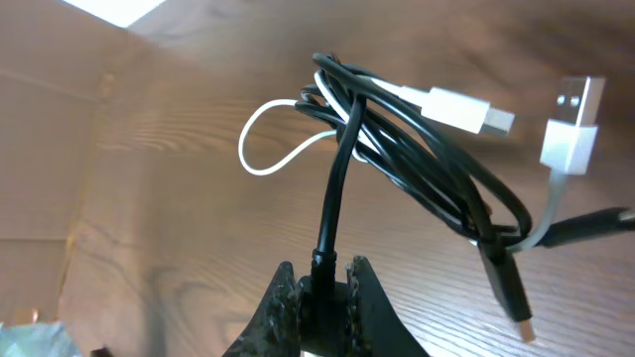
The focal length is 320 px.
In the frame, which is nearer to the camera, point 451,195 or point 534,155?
point 451,195

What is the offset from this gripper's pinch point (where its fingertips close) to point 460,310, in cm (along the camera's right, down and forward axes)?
(10.2, 5.8, 12.8)

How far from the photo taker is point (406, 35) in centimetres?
28.9

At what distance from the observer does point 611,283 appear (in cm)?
17.6

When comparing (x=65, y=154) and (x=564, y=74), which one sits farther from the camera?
(x=65, y=154)

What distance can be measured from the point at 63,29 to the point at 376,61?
2.992 feet

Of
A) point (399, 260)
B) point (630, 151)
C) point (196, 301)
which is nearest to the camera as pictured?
point (630, 151)

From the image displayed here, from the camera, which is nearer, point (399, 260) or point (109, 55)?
point (399, 260)

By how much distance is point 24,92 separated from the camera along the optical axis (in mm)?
777

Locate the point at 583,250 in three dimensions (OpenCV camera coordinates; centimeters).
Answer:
(15.7, 4.3, 18.6)

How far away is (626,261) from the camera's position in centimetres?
17.4

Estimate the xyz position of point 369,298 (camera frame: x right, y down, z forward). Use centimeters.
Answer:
(1.2, 2.6, 7.0)

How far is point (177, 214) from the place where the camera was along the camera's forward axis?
505mm

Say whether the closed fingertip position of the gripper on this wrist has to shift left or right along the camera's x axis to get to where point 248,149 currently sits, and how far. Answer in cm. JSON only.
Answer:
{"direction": "left", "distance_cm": 8.4}

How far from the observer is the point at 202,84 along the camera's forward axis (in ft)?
1.72

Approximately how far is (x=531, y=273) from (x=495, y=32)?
173mm

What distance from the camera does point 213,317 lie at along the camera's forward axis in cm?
40.0

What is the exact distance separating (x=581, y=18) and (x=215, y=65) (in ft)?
1.47

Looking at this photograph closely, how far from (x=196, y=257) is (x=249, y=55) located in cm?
29.2

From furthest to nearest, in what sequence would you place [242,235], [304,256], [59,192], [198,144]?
1. [59,192]
2. [198,144]
3. [242,235]
4. [304,256]

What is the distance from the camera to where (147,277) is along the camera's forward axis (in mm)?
537

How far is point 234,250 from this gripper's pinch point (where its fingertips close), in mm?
322

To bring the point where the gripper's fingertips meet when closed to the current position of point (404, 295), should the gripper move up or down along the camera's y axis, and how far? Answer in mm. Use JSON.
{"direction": "down", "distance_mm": 57}

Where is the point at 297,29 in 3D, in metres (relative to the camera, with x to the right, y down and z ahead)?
(-0.021, -0.180, 0.391)

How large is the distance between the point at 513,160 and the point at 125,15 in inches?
38.16

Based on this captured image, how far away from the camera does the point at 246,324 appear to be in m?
0.36

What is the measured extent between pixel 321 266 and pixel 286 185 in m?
0.27
